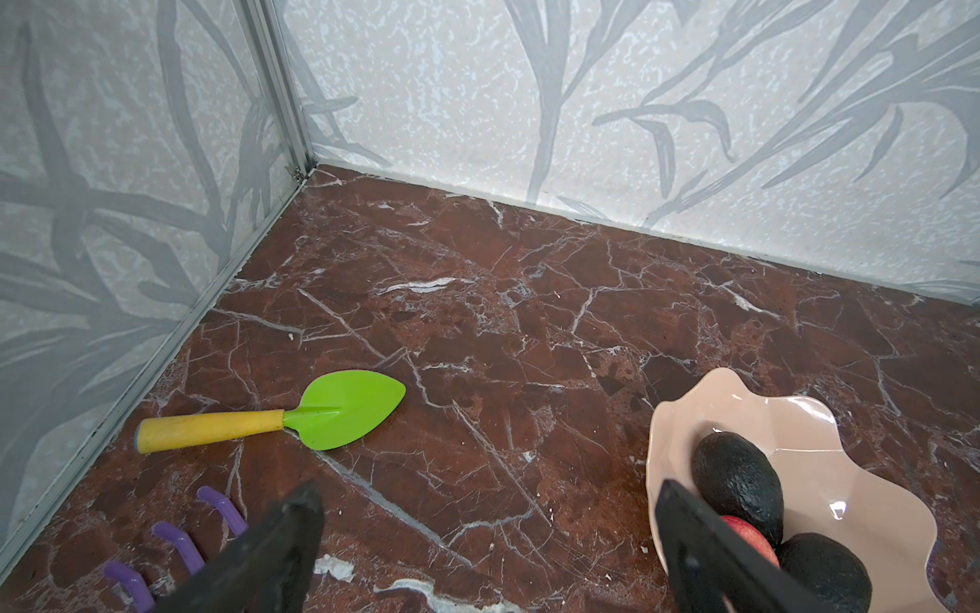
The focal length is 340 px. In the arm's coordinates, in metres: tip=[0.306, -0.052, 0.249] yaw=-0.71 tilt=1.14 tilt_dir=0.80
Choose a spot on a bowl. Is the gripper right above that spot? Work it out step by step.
Bowl: at (842, 503)
Where the gripper would land: (442, 565)
Error right in the image ≈ 0.371 m
Error up in the image ≈ 0.043 m
Image right, in the arm's axes = (cos(yaw), sin(yaw)) = (cos(-0.71), sin(-0.71)) = (0.758, -0.652)
Image up, in the arm's axes = (-sin(yaw), cos(yaw)) = (0.652, 0.758)
Move = error right × image right + error up × image up = 0.371 × (0.758, -0.652) + 0.043 × (0.652, 0.758) = (0.309, -0.209) m
New position = tip + move = (0.306, -0.052) + (0.309, -0.209) = (0.615, -0.261) m
Distance to move = √(0.309² + (-0.209)²) = 0.373 m
Lined up (within 0.02 m)? 0.373 ≥ 0.02, so no
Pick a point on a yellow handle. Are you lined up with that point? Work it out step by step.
Yellow handle: at (185, 430)
Where the gripper would land: (442, 565)
Error right in the image ≈ -0.219 m
Error up in the image ≈ 0.083 m
Image right, in the arm's axes = (cos(yaw), sin(yaw)) = (cos(-0.71), sin(-0.71)) = (0.758, -0.652)
Image up, in the arm's axes = (-sin(yaw), cos(yaw)) = (0.652, 0.758)
Move = error right × image right + error up × image up = -0.219 × (0.758, -0.652) + 0.083 × (0.652, 0.758) = (-0.112, 0.206) m
New position = tip + move = (0.306, -0.052) + (-0.112, 0.206) = (0.194, 0.154) m
Distance to move = √((-0.112)² + 0.206²) = 0.234 m
Lined up (within 0.02 m)? 0.234 ≥ 0.02, so no
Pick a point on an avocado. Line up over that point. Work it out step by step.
Avocado: at (736, 479)
Where the gripper would land: (442, 565)
Error right in the image ≈ 0.249 m
Error up in the image ≈ 0.054 m
Image right, in the arm's axes = (cos(yaw), sin(yaw)) = (cos(-0.71), sin(-0.71)) = (0.758, -0.652)
Image up, in the arm's axes = (-sin(yaw), cos(yaw)) = (0.652, 0.758)
Move = error right × image right + error up × image up = 0.249 × (0.758, -0.652) + 0.054 × (0.652, 0.758) = (0.224, -0.121) m
New position = tip + move = (0.306, -0.052) + (0.224, -0.121) = (0.530, -0.173) m
Distance to move = √(0.224² + (-0.121)²) = 0.255 m
Lined up already (within 0.02 m)? 0.255 ≥ 0.02, so no
